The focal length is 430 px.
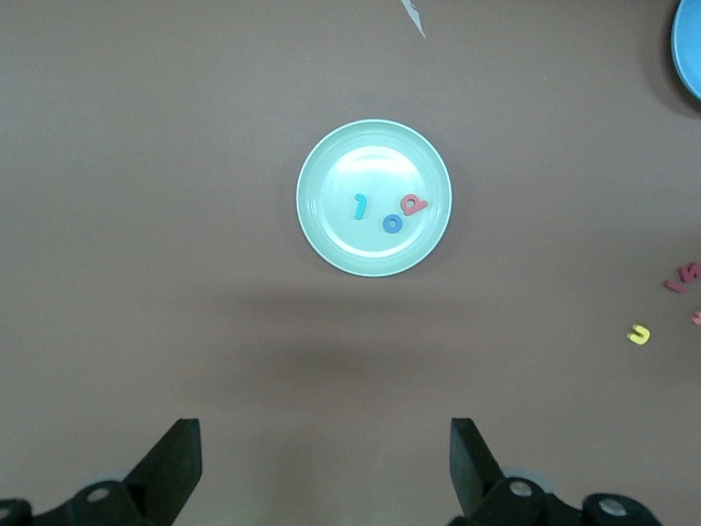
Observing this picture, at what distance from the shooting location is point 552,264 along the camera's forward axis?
57.8 centimetres

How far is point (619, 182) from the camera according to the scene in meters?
0.560

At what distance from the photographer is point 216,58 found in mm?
538

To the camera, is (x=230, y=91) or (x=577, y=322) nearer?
(x=230, y=91)

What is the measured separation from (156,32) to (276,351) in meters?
0.445

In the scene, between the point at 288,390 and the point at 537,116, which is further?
the point at 288,390

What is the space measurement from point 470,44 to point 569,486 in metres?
0.642

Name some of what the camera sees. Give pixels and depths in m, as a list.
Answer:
- green plate (351,163): 0.552 m

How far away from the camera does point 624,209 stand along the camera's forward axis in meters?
0.566

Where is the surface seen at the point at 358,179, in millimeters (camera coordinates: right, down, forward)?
(6, -116, 556)

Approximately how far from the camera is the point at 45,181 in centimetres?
56.3

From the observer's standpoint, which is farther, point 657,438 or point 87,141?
point 657,438

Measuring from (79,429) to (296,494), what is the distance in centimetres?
33.5

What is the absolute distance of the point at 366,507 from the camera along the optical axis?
63.9 centimetres

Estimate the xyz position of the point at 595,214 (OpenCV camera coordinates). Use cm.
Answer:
(32.5, -7.2, 56.7)

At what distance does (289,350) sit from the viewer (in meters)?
0.599

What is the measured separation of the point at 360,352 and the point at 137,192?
37.3cm

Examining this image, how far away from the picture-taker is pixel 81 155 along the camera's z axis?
557 mm
